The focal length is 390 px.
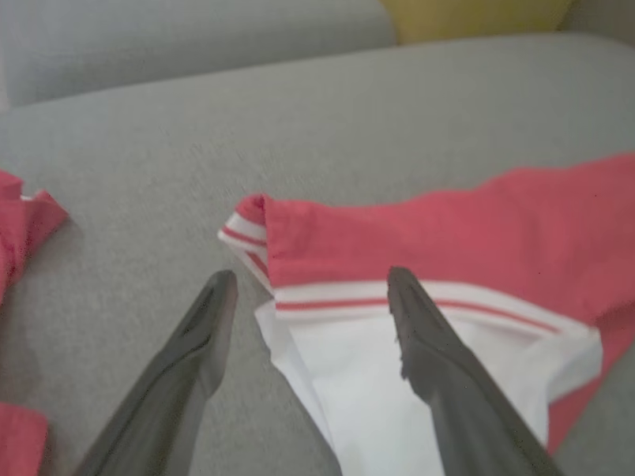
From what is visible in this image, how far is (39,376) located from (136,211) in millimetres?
103

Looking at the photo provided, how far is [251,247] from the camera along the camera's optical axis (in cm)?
18.7

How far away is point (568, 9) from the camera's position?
0.690 meters

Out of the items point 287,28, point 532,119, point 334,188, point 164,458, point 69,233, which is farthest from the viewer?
point 287,28

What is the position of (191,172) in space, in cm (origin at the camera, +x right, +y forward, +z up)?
(-8.4, 25.7, 4.4)

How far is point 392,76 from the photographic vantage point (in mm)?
371

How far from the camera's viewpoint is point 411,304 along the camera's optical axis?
0.295 feet

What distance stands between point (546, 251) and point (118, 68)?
481 millimetres

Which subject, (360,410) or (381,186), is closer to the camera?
(360,410)

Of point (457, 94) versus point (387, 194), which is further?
point (457, 94)

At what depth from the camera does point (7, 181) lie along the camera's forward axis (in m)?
0.204

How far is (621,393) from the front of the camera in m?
0.202

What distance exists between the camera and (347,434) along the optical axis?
0.151 meters

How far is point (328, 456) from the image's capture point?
16.3 centimetres

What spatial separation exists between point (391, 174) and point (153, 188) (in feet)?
0.524

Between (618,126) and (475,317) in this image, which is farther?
(618,126)

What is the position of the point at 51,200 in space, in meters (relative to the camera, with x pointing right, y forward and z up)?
(-0.149, 0.210, 0.021)

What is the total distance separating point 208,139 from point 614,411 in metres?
0.298

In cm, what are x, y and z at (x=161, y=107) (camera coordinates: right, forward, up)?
(-12.6, 31.0, 10.5)

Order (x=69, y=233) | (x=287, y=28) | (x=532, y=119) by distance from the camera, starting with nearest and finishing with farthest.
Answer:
(x=69, y=233) < (x=532, y=119) < (x=287, y=28)

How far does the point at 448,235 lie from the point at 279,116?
6.71 inches

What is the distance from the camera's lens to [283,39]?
0.533 meters

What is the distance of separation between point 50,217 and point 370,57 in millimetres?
334
